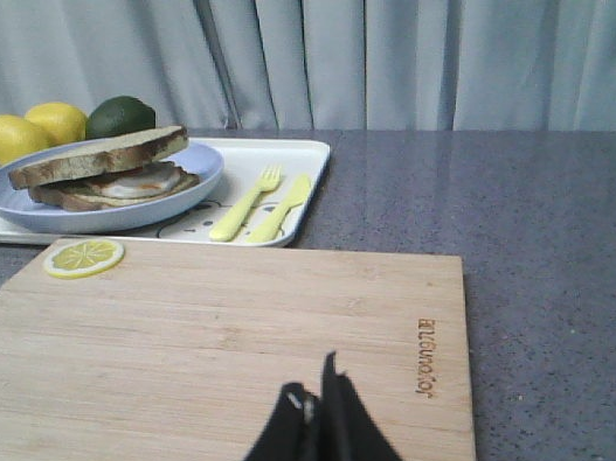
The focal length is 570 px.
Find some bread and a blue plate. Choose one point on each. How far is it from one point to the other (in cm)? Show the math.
Bread: pixel (125, 152), depth ≈ 48.6 cm
Blue plate: pixel (28, 218), depth ≈ 47.9 cm
Offset across the image ≈ 9.6 cm
Depth offset = 48.6 − 47.9 = 0.7 cm
Distance = √(offset across the image² + depth offset²) = √(9.6² + 0.7²) = 9.6 cm
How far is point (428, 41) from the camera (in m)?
0.700
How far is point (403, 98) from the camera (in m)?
0.738
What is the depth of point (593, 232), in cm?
48.6
